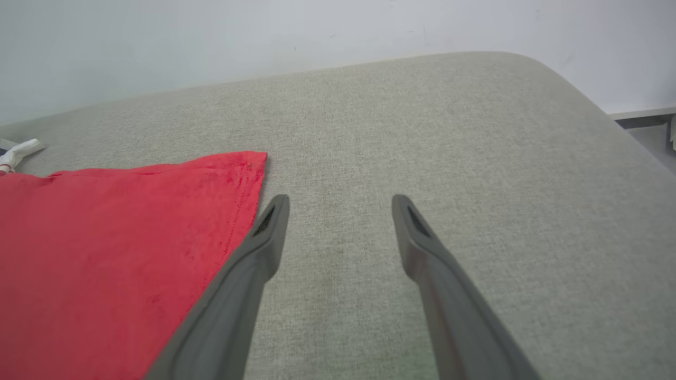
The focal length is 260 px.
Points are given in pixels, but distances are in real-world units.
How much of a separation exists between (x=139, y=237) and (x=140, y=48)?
17.17 inches

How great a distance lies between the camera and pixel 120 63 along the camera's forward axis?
1.511 ft

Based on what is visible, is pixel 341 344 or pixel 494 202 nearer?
pixel 341 344

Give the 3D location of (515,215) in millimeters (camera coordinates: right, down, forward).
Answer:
(120, 18, 170)

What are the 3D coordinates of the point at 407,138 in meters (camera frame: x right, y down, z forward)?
(0.061, -0.043, 0.222)

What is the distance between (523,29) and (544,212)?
46.1 cm

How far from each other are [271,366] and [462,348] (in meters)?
0.113

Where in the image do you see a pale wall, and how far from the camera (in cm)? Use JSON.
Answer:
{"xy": [264, 32], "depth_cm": 43.8}

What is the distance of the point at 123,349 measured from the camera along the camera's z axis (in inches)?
5.46

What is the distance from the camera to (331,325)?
0.139m

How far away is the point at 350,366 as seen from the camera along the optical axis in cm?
12.8

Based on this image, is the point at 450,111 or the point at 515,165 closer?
the point at 515,165

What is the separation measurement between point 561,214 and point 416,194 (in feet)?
0.314

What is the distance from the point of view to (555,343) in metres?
0.127

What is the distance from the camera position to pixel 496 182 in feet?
0.616

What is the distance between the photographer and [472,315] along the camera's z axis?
0.059m

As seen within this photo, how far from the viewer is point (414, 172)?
0.197m

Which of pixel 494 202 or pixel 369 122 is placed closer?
pixel 494 202
